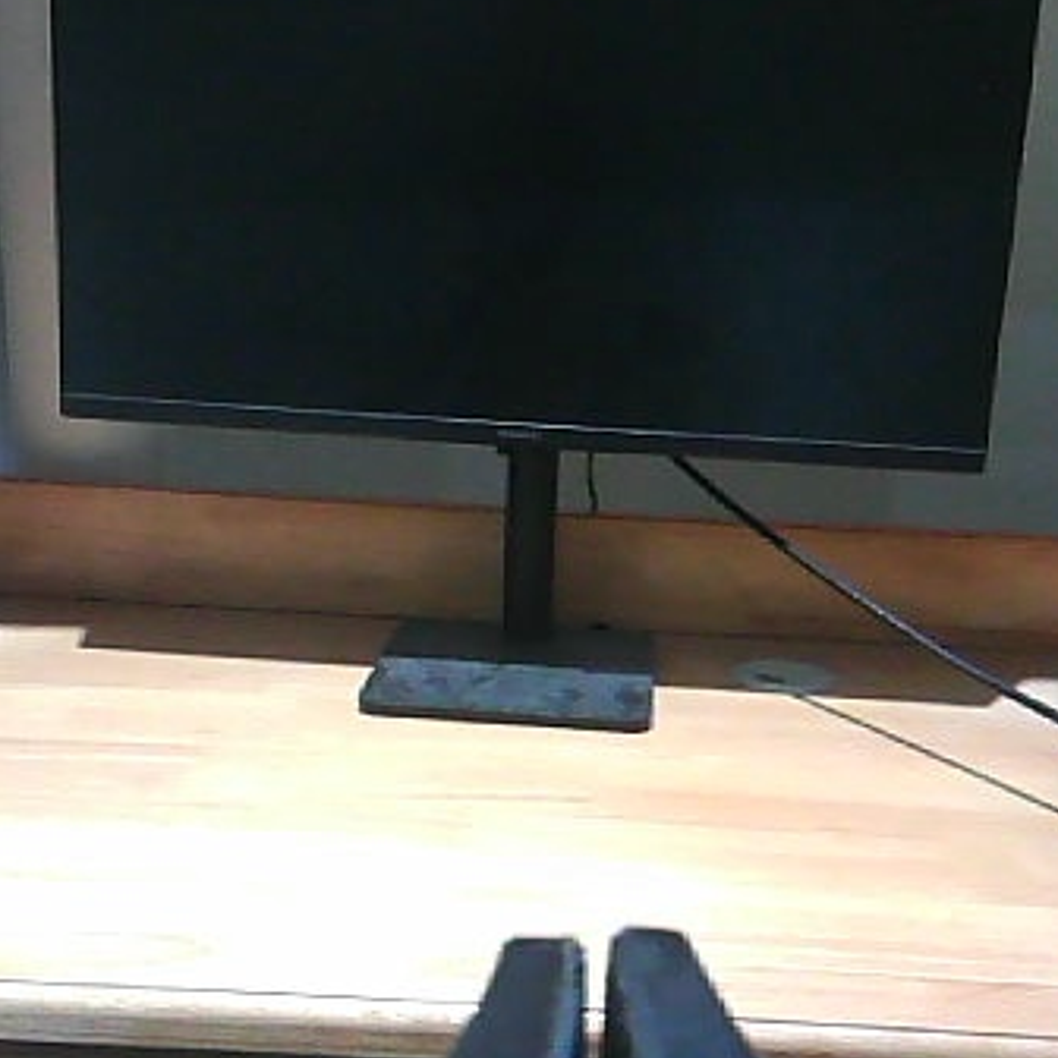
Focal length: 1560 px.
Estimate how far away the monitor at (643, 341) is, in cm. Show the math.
Real size ≈ 52.7 cm
Opposite edges: (61, 341), (996, 341)
Size in pixels = 996 − 61 = 935 px
Depth = focal length × real size ÷ size in pixels = 1560 × 52.7 ÷ 935 = 87.9 cm
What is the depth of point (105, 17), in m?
0.840
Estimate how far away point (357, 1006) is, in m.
0.605
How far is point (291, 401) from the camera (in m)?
0.911
